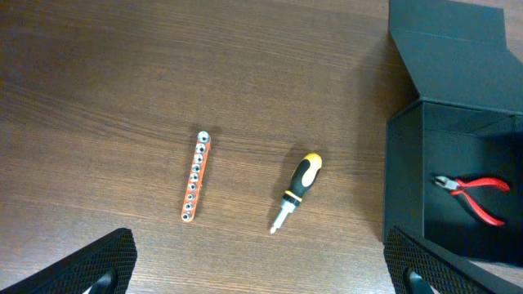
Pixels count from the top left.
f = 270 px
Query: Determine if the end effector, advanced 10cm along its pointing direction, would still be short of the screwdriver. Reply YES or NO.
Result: YES
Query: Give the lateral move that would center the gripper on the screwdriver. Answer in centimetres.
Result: right 4.4
